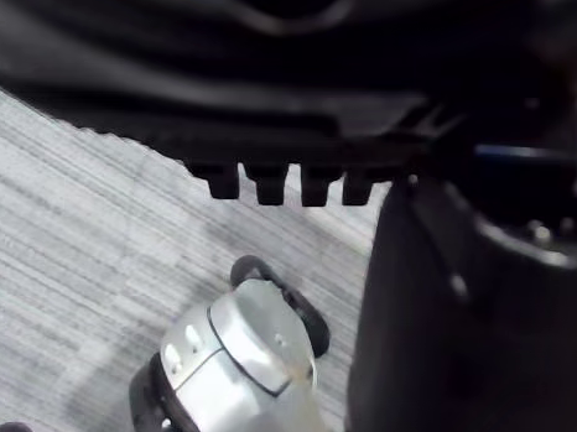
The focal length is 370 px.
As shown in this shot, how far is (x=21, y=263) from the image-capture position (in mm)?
546

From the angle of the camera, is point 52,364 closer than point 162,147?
No

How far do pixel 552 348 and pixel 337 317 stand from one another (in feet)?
2.019

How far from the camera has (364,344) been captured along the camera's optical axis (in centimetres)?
6.6

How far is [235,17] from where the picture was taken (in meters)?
0.043

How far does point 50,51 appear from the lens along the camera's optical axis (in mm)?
47

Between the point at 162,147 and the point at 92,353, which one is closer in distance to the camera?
the point at 162,147

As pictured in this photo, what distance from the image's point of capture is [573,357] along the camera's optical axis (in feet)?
0.146

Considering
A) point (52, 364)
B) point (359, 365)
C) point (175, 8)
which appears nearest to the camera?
point (175, 8)

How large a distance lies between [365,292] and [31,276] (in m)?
0.619

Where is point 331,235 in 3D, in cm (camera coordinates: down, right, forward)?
(3.6, 7.5, 64.3)

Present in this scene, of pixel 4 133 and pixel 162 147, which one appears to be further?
pixel 4 133

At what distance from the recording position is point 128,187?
0.577 meters

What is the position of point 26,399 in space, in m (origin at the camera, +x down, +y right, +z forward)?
(0.261, -0.372, 0.537)

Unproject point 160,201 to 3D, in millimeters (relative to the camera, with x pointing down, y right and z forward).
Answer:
(-22, -200, 585)

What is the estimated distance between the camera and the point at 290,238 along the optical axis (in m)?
0.625

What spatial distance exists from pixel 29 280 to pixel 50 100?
23.95 inches

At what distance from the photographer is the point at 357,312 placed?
2.122 feet

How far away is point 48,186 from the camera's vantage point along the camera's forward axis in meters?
0.558

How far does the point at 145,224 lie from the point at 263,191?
497mm

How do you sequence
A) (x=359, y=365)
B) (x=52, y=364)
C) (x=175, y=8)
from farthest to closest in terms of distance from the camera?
1. (x=52, y=364)
2. (x=359, y=365)
3. (x=175, y=8)

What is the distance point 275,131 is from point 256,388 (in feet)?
0.658

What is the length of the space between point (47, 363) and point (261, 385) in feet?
1.555
